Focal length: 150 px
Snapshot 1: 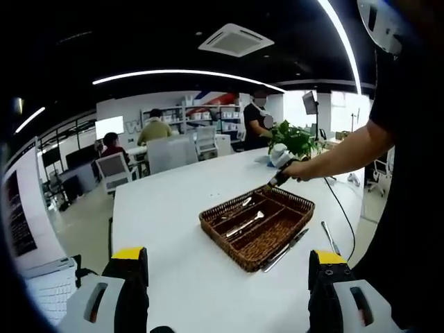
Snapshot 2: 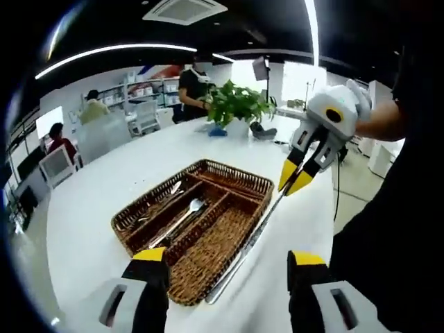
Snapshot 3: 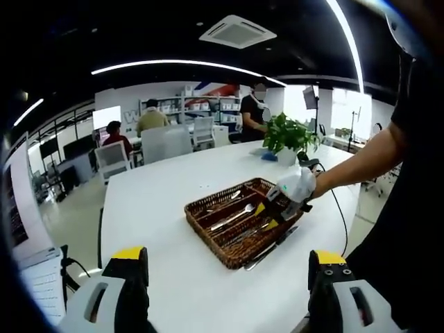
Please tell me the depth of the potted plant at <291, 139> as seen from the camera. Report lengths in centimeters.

79.0 cm.

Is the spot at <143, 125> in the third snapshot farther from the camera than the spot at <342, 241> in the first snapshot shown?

Yes.

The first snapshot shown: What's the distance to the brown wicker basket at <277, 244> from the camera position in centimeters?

33.1 cm.

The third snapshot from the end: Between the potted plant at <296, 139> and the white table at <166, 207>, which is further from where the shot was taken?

The potted plant.

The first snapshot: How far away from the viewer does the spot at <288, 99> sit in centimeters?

510.3 cm.

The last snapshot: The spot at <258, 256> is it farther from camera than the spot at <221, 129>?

No.

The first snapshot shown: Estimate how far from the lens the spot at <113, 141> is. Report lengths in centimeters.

162.2 cm.

